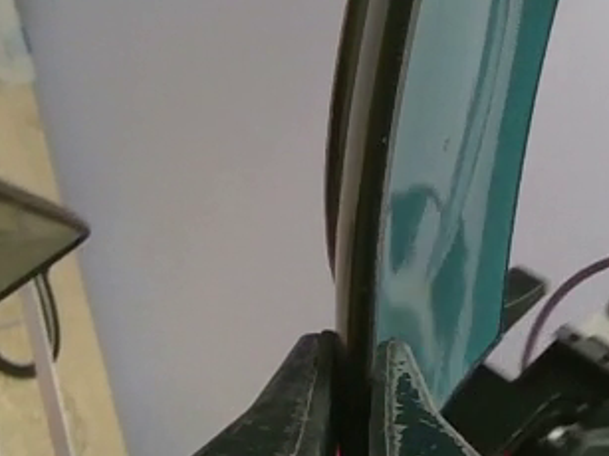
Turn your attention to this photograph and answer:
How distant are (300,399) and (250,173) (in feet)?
2.752

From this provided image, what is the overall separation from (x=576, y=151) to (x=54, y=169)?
566 millimetres

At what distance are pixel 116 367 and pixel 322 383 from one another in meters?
0.860

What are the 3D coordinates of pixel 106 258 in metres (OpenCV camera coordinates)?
(-0.211, 0.033, 0.958)

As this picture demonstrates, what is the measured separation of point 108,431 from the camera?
847mm

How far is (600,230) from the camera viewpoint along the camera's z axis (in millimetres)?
845

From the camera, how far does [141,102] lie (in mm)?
970

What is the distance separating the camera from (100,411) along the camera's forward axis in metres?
0.841

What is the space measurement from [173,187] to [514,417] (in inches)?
24.85

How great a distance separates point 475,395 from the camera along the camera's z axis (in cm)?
39.5

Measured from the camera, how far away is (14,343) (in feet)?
2.379

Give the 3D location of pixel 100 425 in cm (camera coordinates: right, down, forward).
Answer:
(-18.8, 18.4, 83.1)

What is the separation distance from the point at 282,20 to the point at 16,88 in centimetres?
28.5

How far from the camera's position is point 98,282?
3.137 ft

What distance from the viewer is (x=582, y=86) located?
0.862 metres

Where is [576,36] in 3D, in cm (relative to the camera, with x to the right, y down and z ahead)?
(28.6, -20.1, 86.6)

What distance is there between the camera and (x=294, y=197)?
932 millimetres
